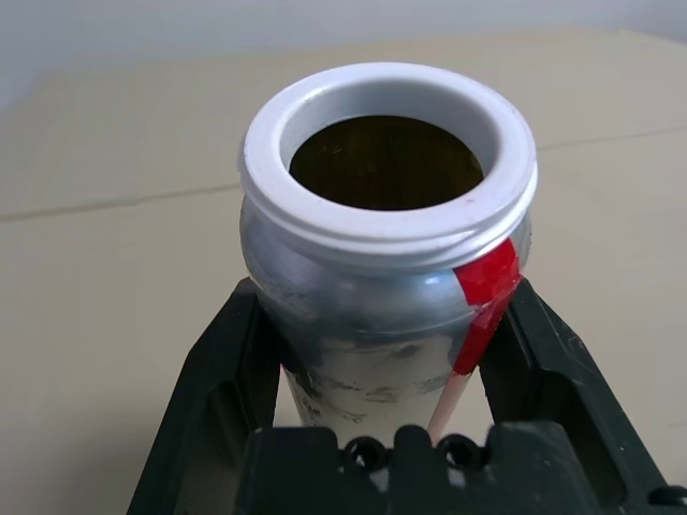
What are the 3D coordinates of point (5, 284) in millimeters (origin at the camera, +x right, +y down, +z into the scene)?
(-234, 18, 288)

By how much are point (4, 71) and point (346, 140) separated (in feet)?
2.275

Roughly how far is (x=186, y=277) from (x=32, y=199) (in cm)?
19.4

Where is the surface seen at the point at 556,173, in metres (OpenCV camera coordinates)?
(0.198, -0.081, 0.400)

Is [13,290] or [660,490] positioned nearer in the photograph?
[660,490]

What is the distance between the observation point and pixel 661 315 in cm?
27.3

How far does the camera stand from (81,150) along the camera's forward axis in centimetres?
42.9

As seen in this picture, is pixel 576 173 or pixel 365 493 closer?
pixel 365 493

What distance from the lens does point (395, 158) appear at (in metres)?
0.097

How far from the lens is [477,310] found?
74mm

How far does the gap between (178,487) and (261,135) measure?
0.193 ft

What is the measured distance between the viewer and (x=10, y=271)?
11.76 inches

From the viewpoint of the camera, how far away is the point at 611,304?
0.281 metres

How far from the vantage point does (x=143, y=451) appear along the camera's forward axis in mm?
200

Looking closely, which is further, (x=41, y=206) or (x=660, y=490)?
(x=41, y=206)

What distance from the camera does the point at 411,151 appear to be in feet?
0.312

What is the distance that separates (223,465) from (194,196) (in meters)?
0.325

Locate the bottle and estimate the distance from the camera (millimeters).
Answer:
(388,269), 65 millimeters
